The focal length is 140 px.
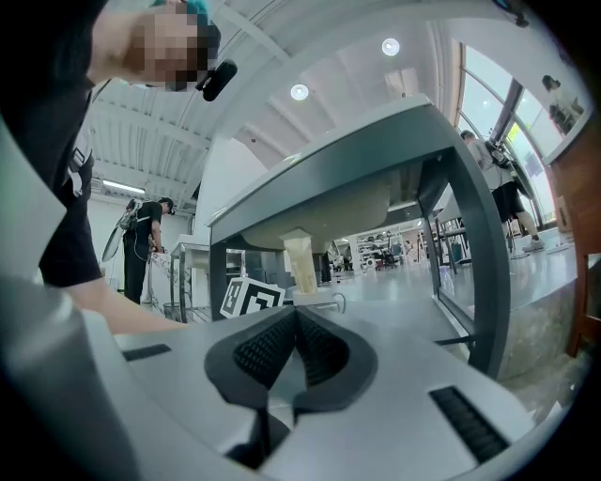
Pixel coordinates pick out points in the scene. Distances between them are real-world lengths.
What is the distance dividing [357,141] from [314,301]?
279 millimetres

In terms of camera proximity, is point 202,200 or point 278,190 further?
point 202,200

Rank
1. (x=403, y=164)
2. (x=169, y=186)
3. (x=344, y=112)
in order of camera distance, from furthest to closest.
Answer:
(x=344, y=112), (x=169, y=186), (x=403, y=164)

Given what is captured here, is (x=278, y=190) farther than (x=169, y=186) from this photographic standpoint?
No

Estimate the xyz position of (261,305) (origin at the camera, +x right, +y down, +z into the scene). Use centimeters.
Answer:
(-5.3, 9.7, 18.9)

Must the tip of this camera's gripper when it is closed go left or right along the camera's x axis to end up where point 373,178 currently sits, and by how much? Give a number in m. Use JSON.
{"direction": "right", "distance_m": 0.105}

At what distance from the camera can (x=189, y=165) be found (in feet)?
8.213

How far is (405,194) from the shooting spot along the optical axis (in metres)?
0.356

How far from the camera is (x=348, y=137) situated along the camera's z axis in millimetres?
183

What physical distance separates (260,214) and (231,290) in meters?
0.161

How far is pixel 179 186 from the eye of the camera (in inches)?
115.56

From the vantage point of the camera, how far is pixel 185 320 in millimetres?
605

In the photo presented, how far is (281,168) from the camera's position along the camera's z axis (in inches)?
10.36

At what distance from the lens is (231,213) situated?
0.385 meters

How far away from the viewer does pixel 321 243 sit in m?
0.411

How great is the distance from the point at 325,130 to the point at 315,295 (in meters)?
6.942

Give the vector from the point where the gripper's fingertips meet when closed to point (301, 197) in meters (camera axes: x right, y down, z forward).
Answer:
(0.012, -0.119, 0.121)

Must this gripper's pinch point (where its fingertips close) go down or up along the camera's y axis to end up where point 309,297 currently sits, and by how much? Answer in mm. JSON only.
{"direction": "down", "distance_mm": 60}

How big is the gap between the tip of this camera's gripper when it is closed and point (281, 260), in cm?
65.0

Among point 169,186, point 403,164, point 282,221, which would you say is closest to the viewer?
point 403,164

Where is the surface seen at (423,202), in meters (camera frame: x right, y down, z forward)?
(0.355, -0.101, 0.325)

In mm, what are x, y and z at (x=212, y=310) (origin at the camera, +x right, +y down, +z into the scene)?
(-291, 245, 408)

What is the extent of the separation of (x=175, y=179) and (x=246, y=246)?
13.039 ft

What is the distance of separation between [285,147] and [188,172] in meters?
4.775

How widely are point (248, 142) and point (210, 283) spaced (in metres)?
6.832

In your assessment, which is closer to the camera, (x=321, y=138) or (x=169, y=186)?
(x=321, y=138)

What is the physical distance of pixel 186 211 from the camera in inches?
139.05
